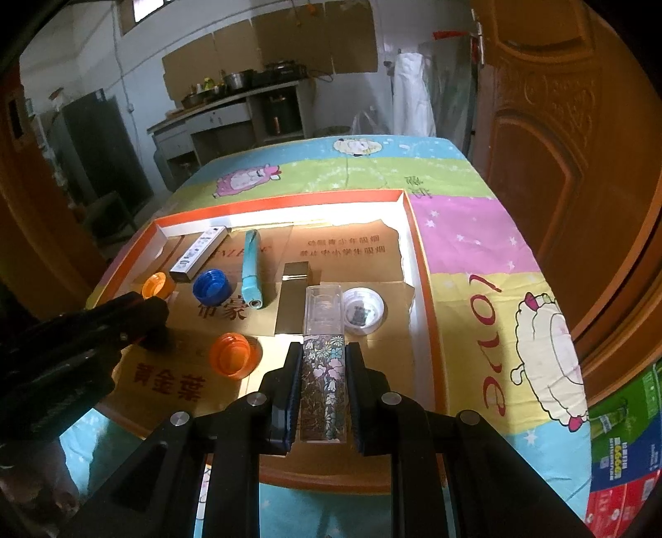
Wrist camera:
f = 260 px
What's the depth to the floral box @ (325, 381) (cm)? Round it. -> about 11 cm
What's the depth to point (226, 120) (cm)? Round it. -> about 132 cm
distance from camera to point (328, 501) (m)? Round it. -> about 0.10 m
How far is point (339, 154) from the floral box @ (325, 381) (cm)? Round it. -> about 37 cm
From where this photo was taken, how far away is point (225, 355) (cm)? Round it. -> about 16 cm
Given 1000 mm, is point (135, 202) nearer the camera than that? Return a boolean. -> false
